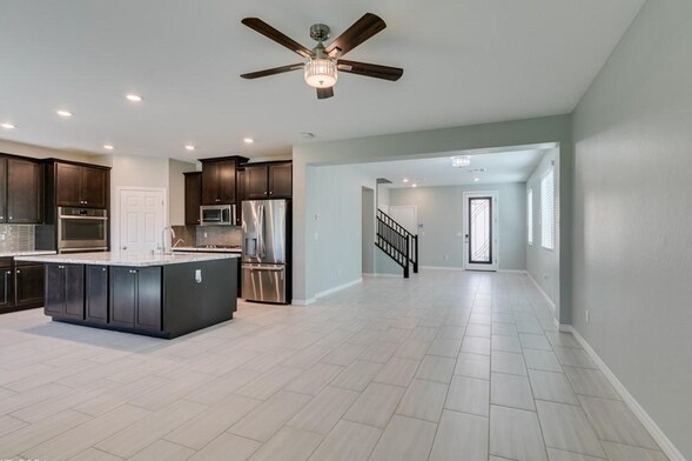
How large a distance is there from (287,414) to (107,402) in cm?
137

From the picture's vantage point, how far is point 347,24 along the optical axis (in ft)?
7.91

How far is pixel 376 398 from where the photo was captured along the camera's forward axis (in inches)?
102

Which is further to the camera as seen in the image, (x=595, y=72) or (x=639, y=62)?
(x=595, y=72)

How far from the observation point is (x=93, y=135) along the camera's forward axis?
18.0 feet

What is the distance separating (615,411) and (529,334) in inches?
71.1

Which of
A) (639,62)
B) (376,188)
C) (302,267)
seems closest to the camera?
(639,62)

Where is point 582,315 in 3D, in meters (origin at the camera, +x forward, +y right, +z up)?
(3.66, 2.62, -0.94)

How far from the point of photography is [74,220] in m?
6.33

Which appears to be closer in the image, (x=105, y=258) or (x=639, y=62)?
(x=639, y=62)

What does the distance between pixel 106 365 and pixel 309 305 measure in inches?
120

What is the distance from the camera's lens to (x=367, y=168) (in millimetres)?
8144

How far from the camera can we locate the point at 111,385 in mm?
2878

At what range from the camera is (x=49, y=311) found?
486 centimetres

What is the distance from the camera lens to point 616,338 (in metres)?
2.66

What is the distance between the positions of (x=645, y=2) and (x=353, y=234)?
6484 millimetres

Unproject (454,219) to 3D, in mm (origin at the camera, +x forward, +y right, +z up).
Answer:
(10826, 3503, 364)

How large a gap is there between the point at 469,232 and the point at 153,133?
892 centimetres

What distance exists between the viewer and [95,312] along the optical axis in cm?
446

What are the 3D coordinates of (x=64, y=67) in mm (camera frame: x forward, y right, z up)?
(3150, -2529, 1465)

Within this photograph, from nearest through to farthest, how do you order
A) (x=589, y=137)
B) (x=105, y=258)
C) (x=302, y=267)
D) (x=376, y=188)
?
(x=589, y=137) < (x=105, y=258) < (x=302, y=267) < (x=376, y=188)

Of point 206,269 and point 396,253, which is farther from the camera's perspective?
point 396,253

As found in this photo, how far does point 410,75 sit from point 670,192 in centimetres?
220
